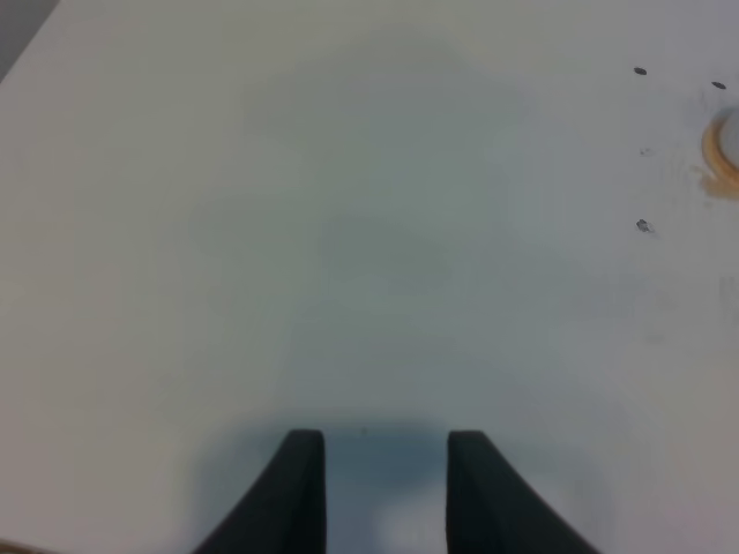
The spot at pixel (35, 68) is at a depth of 18.1 in.
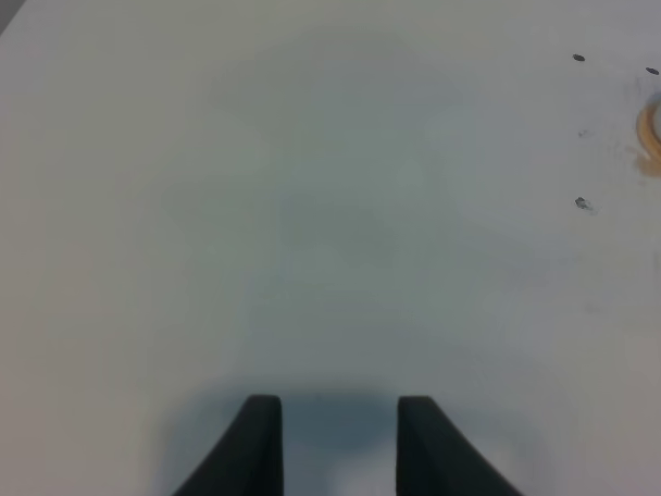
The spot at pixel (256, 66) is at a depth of 18.4 in.
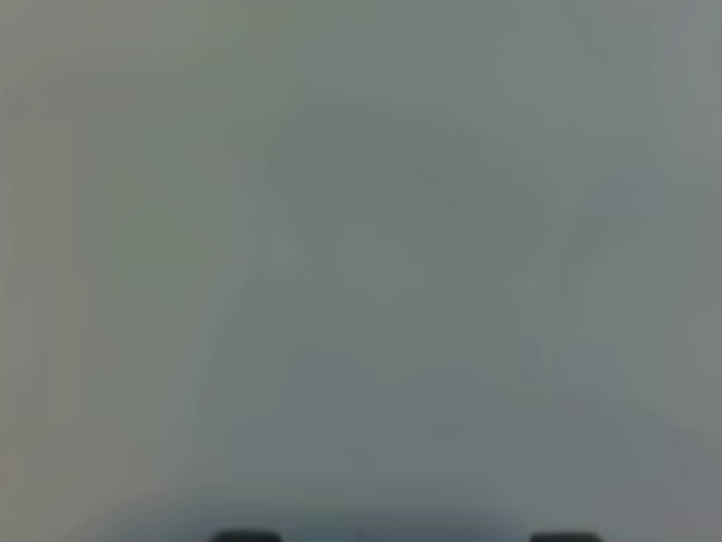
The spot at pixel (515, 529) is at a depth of 13.4 in.
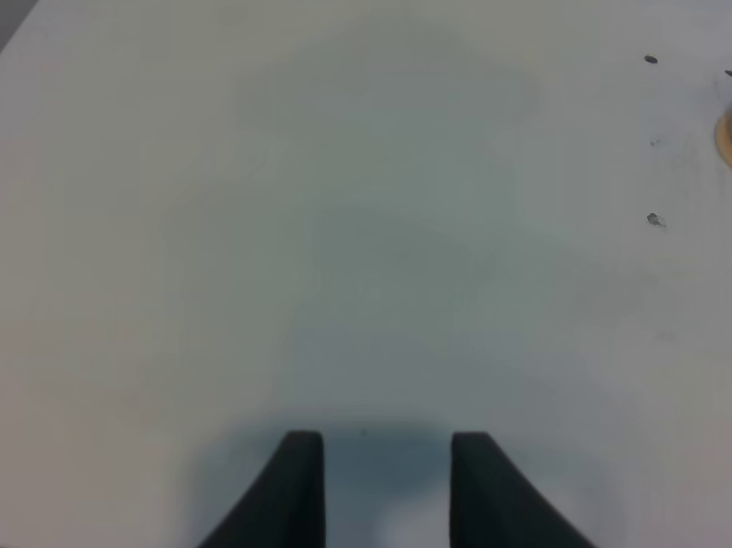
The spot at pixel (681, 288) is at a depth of 15.2 in.
